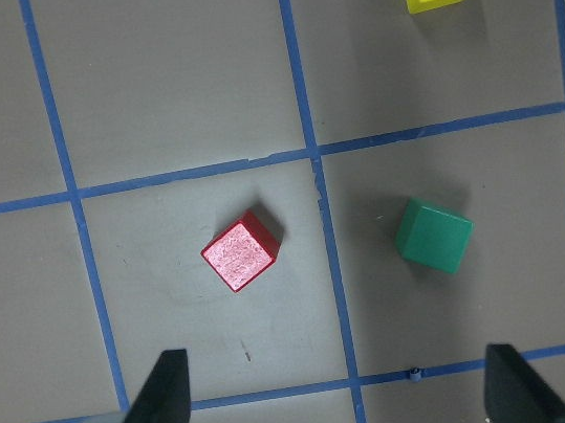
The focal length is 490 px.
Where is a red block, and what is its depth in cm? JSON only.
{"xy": [244, 249], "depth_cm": 42.0}
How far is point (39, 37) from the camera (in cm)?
45.1
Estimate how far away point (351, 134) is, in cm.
45.4
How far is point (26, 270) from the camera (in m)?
0.483
